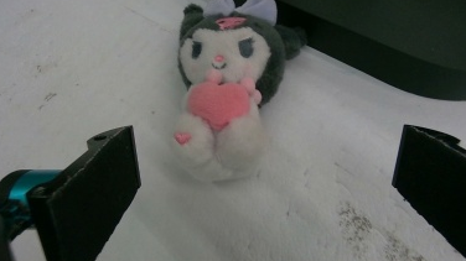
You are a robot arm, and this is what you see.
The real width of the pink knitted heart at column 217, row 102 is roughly three centimetres.
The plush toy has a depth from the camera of fourteen centimetres.
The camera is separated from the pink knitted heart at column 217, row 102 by thirteen centimetres.
